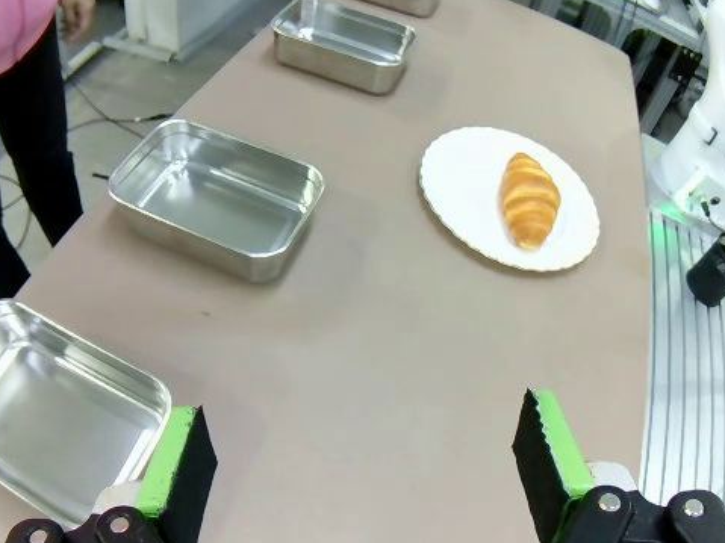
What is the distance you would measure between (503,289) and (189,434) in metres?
0.464

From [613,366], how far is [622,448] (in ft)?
0.288

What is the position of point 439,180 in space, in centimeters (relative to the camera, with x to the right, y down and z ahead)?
(8.8, -10.2, 61.1)

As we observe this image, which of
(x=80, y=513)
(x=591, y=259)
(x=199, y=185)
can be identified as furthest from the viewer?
(x=591, y=259)

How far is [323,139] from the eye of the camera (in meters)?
0.629

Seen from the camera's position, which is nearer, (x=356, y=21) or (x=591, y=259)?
(x=591, y=259)

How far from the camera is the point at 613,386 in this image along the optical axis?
0.504 metres

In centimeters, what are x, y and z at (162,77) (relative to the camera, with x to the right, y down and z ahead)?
(-80.2, -79.0, 203.2)

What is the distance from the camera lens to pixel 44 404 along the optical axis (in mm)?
385

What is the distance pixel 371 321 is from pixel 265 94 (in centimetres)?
34.2

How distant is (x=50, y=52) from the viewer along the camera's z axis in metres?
0.871

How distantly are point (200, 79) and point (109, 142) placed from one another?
0.485 m

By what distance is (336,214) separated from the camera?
565mm

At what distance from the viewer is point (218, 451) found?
39.8 centimetres

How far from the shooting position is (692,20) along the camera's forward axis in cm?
149.1

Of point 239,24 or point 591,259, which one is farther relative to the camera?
point 239,24

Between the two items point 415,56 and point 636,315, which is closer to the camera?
point 636,315

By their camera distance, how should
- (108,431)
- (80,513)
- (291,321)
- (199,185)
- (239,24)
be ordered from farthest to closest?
(239,24), (199,185), (291,321), (108,431), (80,513)

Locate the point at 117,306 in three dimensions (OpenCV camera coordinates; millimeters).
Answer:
(-215, 31, 450)

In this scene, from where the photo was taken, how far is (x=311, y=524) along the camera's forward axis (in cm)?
37.8

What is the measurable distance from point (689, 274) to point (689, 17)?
1244mm

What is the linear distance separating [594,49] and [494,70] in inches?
11.89

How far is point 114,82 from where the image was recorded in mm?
1983
